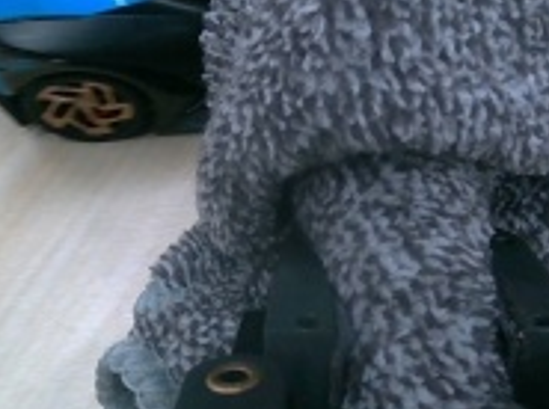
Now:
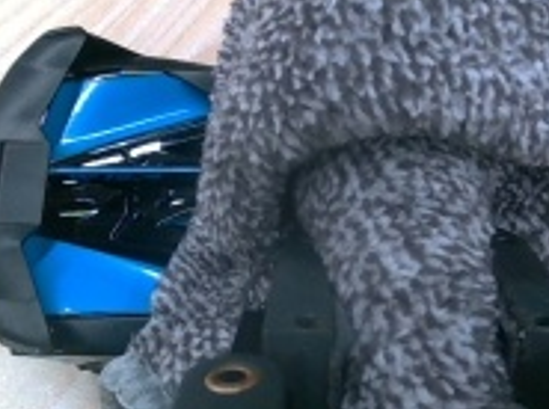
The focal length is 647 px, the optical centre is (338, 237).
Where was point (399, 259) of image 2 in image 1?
moved
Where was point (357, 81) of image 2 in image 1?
moved
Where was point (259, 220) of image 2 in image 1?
moved
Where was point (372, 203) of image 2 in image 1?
moved
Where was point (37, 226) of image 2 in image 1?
out of view
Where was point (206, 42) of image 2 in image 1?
out of view
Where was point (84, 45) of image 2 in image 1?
out of view
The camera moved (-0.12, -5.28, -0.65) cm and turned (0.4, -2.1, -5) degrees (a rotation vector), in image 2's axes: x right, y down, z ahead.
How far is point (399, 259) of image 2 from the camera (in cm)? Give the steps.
Match in image 1: it moved, so can't triangulate
Depth ≈ 7.6 cm
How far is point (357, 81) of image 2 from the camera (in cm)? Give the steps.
Match in image 1: it moved, so can't triangulate
Depth ≈ 7.6 cm
